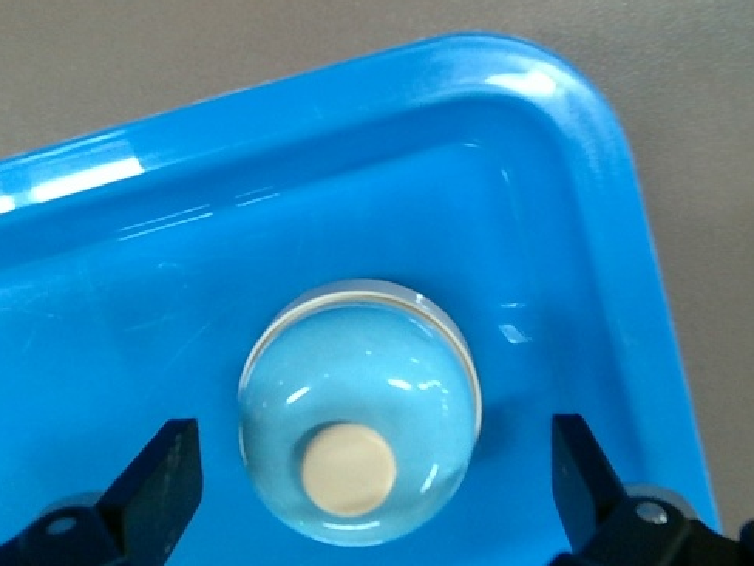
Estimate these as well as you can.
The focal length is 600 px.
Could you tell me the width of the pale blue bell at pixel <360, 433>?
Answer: Roughly 2.2 in.
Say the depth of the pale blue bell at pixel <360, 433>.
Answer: Roughly 4.9 in.
